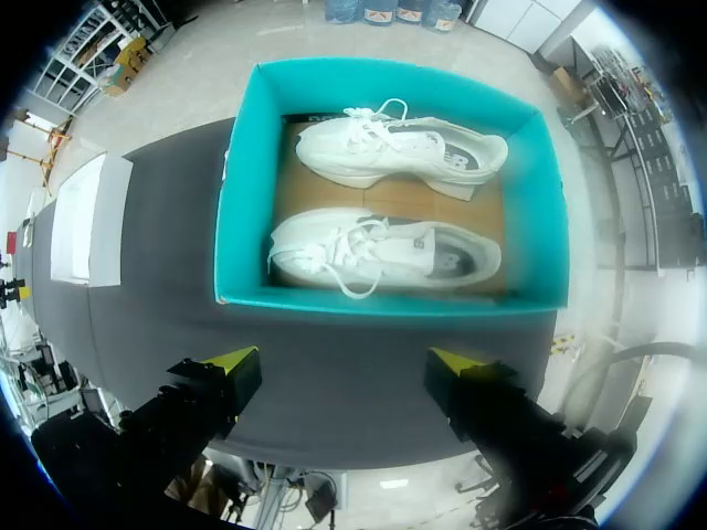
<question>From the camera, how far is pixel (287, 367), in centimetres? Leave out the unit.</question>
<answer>34.8</answer>
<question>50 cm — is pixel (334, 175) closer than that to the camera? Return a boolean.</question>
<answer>true</answer>
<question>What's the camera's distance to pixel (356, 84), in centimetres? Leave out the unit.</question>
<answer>23.9</answer>
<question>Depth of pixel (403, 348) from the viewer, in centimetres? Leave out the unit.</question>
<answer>34.8</answer>
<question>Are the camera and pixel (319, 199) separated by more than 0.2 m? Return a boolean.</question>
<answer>true</answer>
